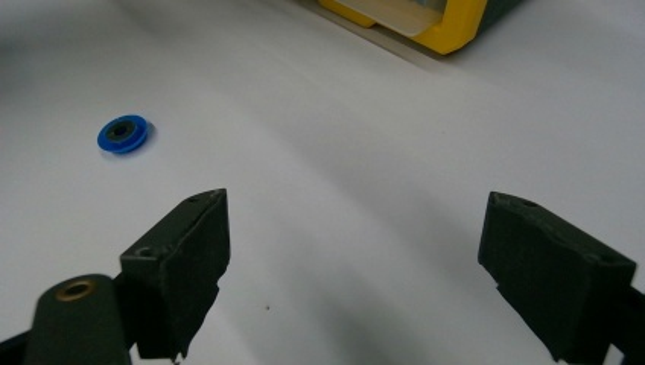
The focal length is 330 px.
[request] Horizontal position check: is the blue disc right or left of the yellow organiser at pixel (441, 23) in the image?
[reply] left
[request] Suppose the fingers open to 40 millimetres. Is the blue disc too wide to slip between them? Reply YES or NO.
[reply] NO
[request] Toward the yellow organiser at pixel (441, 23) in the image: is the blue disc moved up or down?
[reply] up
